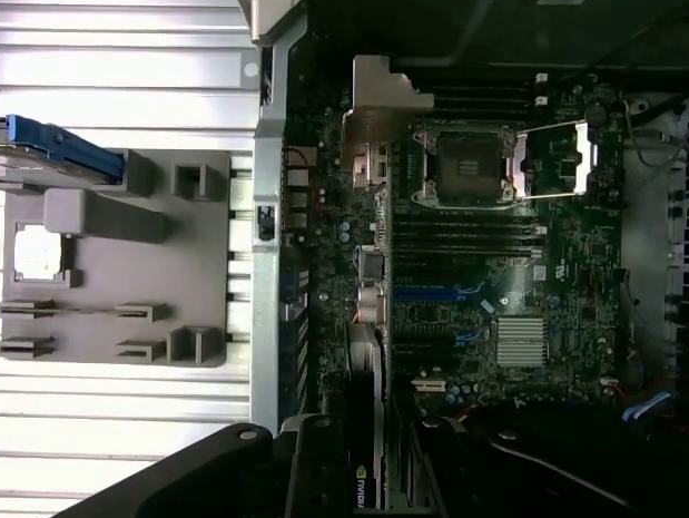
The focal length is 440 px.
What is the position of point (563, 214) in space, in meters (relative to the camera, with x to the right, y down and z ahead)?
(0.202, -0.041, 0.401)

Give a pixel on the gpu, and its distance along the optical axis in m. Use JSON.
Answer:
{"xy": [367, 358], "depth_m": 0.147}

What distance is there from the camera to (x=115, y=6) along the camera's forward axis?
431 millimetres

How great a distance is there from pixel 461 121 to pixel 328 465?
1.223 feet

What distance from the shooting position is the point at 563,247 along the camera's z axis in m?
0.40

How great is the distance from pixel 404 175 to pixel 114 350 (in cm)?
32.2

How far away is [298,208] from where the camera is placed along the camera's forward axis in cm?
38.9

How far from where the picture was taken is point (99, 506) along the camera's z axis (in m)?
0.07

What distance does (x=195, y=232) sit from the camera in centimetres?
42.0

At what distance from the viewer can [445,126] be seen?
40.2 centimetres

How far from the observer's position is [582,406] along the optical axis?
1.311ft

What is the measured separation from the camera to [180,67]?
1.402 feet

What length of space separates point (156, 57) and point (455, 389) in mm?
427

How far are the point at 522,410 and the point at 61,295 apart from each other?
44.7cm

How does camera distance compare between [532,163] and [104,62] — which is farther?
[104,62]

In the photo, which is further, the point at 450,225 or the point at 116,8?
the point at 116,8

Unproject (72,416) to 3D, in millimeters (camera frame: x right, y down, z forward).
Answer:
(-267, 154, 424)
